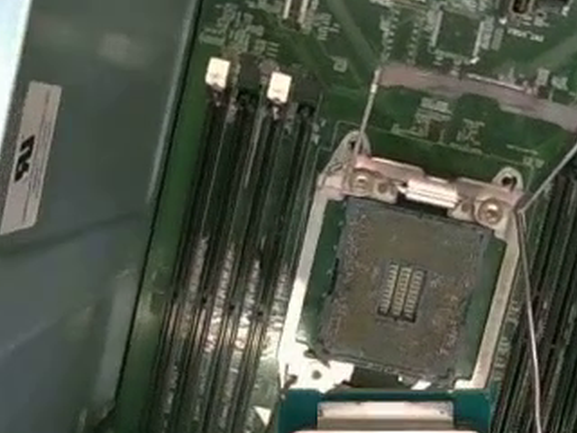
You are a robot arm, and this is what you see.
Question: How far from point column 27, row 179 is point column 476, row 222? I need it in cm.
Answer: Approximately 15.7 cm

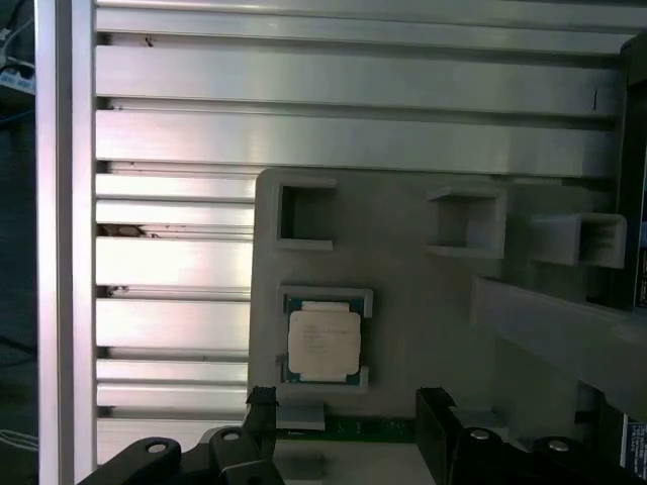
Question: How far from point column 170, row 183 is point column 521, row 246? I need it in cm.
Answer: Approximately 22.8 cm

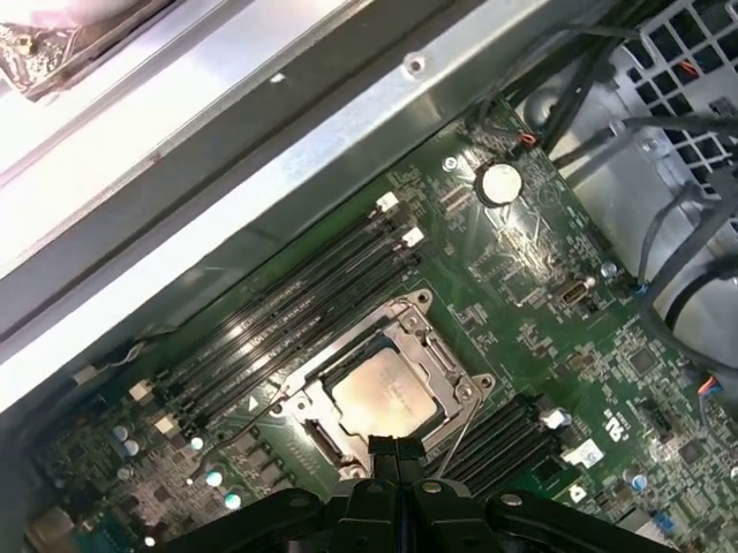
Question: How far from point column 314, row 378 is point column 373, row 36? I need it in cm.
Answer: Approximately 17.8 cm

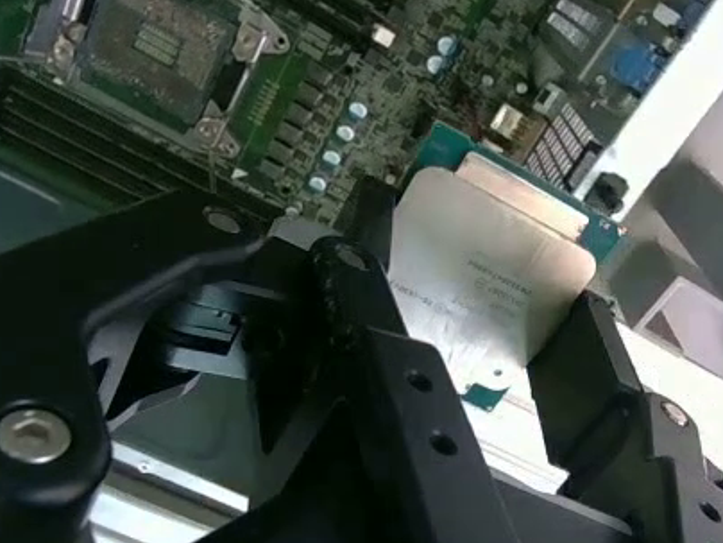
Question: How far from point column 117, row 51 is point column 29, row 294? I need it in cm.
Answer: Approximately 28.7 cm

